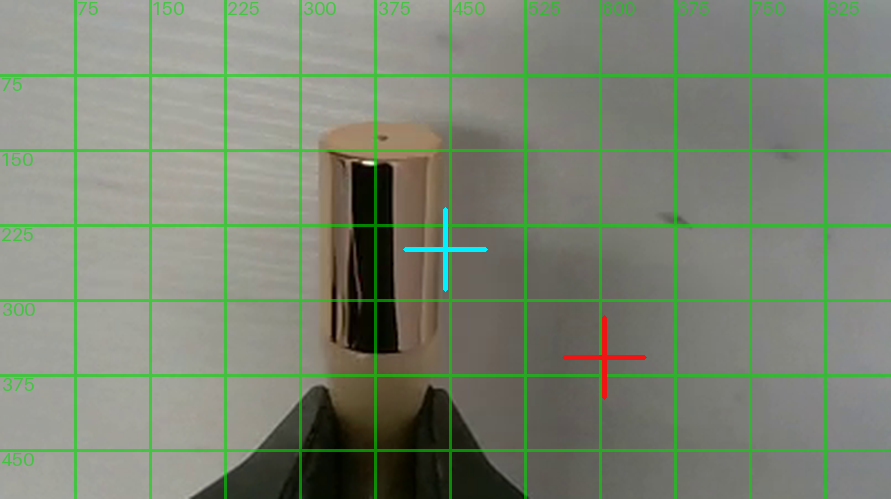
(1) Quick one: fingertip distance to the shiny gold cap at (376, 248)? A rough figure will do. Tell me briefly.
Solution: Looks like 38 mm.
